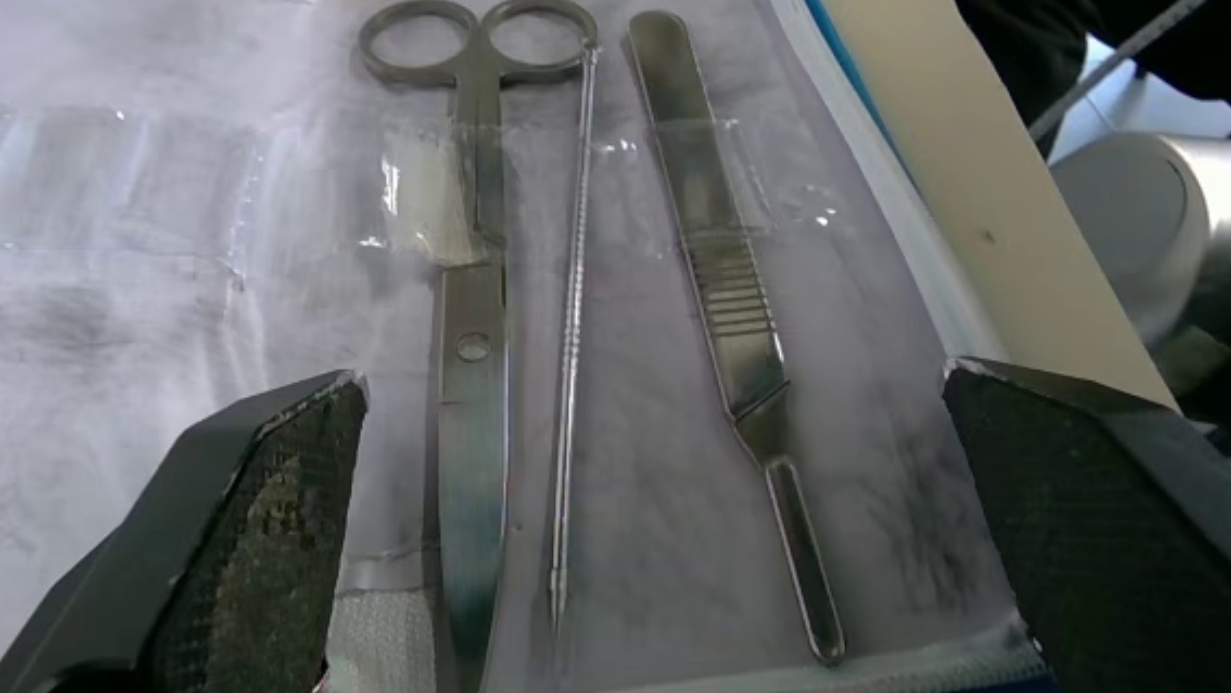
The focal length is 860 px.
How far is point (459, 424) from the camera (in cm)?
10.5
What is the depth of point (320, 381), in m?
0.091
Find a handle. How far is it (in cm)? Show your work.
Location: (789, 509)
Endpoints: (775, 461), (834, 664)
Size in pixels = √((834 − 775)² + (664 − 461)²) = 211 px
Physical size ≈ 2.3 cm
Depth = focal length × physical size ÷ size in pixels = 860 × 2.3 ÷ 211 = 9.4 cm
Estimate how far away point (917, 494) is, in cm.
9.7
